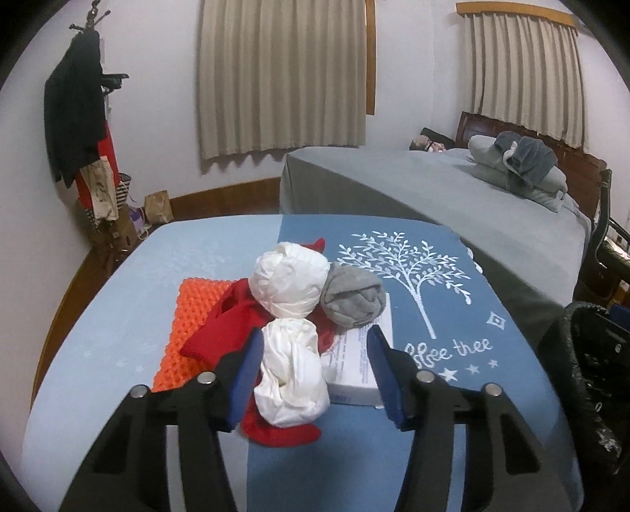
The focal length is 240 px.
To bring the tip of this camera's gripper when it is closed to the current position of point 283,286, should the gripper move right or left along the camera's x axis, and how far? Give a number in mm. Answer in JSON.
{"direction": "left", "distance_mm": 20}

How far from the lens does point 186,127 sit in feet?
4.84

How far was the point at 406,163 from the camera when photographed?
1.28 metres

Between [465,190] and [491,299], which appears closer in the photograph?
[491,299]

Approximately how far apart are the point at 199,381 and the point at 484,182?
1747 mm

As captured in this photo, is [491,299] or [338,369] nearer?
[338,369]

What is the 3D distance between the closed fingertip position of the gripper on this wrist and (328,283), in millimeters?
42

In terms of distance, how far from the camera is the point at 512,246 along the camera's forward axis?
0.48 m

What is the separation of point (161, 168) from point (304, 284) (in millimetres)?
2054

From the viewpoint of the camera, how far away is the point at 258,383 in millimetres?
126

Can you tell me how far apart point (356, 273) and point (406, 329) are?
10.3 cm

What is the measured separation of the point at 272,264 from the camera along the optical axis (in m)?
0.15

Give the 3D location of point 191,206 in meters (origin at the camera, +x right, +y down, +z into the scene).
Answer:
(-1.057, -0.534, 1.827)

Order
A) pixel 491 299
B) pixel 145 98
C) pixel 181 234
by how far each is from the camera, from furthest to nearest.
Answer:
pixel 145 98 → pixel 181 234 → pixel 491 299

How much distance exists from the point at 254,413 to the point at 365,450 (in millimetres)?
82

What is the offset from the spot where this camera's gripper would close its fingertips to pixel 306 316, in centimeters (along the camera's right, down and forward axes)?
(-0.5, -0.1, 3.8)

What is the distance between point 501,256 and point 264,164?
1.96m

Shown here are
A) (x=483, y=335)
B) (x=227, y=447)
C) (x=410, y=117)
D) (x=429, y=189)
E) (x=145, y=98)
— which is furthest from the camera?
(x=410, y=117)

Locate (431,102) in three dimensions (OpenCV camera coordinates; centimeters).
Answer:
(148.1, -210.2, 226.6)

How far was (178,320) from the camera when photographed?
19.2 centimetres

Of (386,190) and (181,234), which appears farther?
(386,190)

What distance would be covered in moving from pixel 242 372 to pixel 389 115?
2.86m

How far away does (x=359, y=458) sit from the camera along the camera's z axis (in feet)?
0.41

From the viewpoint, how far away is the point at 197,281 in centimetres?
22.4

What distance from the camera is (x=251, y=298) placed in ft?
0.55

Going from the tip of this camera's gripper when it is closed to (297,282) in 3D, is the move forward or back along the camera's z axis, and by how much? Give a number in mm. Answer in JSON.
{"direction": "forward", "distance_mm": 23}

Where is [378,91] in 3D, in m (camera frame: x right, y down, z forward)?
(0.670, -1.874, 1.982)
